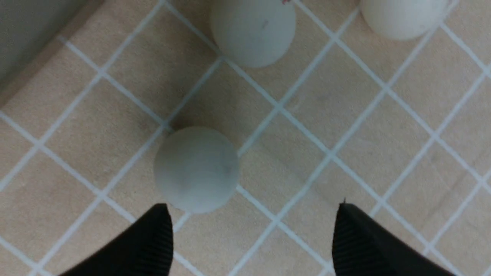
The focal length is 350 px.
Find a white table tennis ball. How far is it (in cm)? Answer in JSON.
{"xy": [253, 23], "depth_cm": 14.8}
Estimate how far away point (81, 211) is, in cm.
17.0
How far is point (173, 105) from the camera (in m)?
0.18
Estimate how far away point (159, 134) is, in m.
0.17
